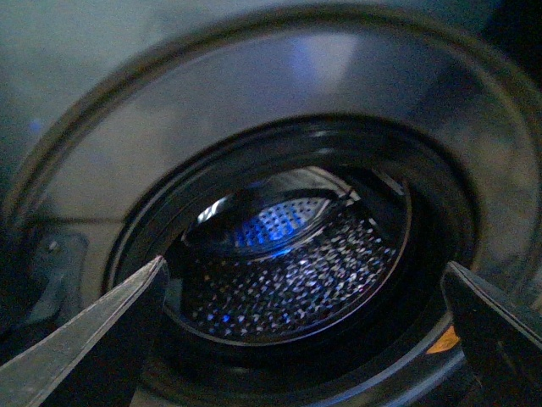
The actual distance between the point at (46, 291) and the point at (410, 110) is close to 0.294 meters.
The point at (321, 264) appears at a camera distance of 0.694 meters.
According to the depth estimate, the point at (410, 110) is 0.246 meters from the camera.
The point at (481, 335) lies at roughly 0.083 meters from the camera.
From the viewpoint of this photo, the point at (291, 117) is 0.228 meters away.
